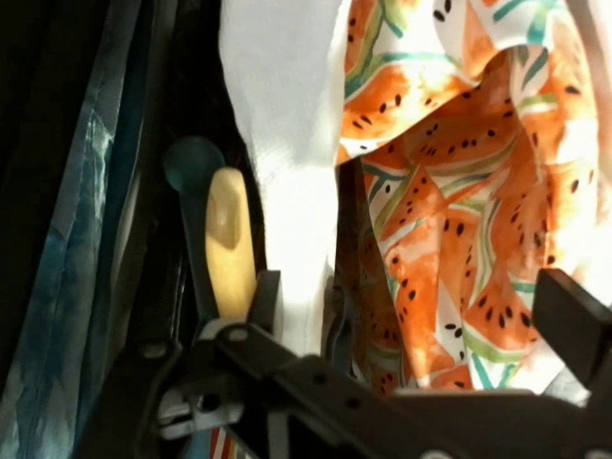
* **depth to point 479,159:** 29.7 cm
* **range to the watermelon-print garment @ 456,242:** 30.1 cm
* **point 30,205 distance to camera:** 20.0 cm
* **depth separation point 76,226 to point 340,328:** 7.7 cm
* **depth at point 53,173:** 21.2 cm
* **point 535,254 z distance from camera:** 21.0 cm
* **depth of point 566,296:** 13.8 cm
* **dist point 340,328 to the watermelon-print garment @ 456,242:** 9.7 cm
